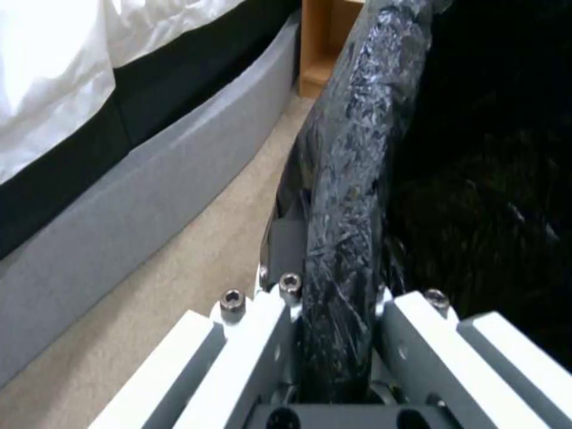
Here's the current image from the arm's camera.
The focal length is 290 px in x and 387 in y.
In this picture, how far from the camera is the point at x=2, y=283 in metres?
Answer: 0.432
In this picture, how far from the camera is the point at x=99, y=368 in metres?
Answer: 0.511
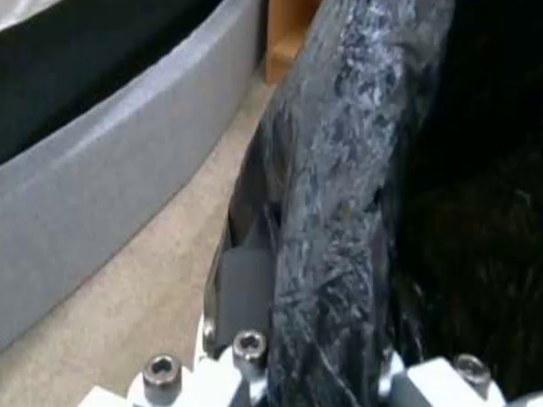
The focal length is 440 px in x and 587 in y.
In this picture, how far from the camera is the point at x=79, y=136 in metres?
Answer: 0.619
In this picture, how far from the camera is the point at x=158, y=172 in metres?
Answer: 0.760
